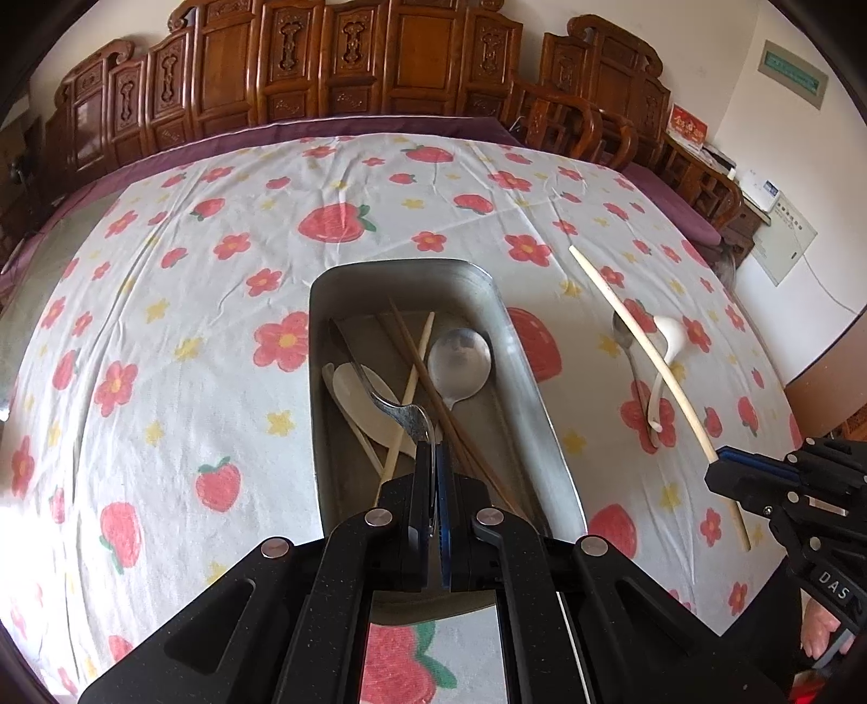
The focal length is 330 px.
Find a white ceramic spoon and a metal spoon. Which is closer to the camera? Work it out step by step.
White ceramic spoon: pixel (374, 424), depth ≈ 19.6 cm
Metal spoon: pixel (459, 358), depth ≈ 22.2 cm
Compare the depths: 19.6 < 22.2
Answer: white ceramic spoon
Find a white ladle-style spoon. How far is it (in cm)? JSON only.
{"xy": [672, 328], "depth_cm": 27.8}
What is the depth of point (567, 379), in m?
0.25
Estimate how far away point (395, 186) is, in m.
0.38
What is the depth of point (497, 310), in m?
0.21
